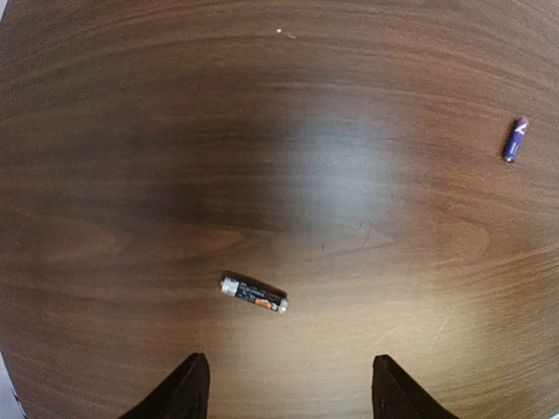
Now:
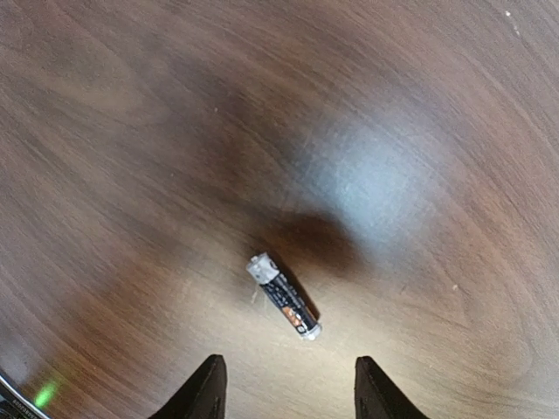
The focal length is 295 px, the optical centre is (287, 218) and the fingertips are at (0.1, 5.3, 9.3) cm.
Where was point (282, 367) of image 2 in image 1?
[289, 342]
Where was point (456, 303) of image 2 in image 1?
[369, 232]
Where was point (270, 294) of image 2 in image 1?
[243, 298]
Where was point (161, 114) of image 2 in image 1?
[129, 238]
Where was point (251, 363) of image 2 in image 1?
[271, 350]
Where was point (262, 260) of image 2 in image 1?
[225, 281]
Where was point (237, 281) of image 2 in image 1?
[224, 302]
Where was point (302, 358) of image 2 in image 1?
[295, 328]
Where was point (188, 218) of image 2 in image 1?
[176, 284]
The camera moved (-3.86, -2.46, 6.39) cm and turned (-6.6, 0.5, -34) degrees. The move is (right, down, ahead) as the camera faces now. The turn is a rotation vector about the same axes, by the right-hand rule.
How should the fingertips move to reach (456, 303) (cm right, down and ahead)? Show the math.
Same point in image 1: (369, 232)
Lens distortion: too large to triangulate
Estimated depth ≈ 12.4 cm
Right of the camera ≈ 8.3 cm
Down from the camera ≈ 4.2 cm
Offset = (right, down, depth) - fingertips = (8.3, 4.2, 12.4) - (0.1, 5.3, 9.3) = (8.2, -1.1, 3.1) cm
Is that point where the fingertips would close? no
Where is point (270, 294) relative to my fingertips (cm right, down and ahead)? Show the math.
Same point in image 1: (243, 298)
Lens distortion: small
Corrected for the turn = (243, 298) rotated by (6.6, -0.5, 34) degrees = (214, 226)
Disparity in y = 226 - 294 = -68 px
Pixels from centre = 226 - 218 = 8 px
Depth = (focal length * move down - pixels from centre * move ahead) / disparity = (295 * (-2.46) - 8 * 6.39) / (-68) = (-725.7 - 51.12) / (-68) = -776.82 / (-68) = 11.4 cm
Right of the camera = (x - centre x) * depth / focal length = (270 - 287) * 11.4 / 295 = -0.7 cm
Down from the camera = (y - centre y) * depth / focal length = (294 - 218) * 11.4 / 295 = 2.9 cm
Offset = (right, down, depth) - fingertips = (-0.7, 2.9, 11.4) - (0.1, 5.3, 9.3) = (-0.8, -2.4, 2.1) cm
Is that point where the fingertips would close? no
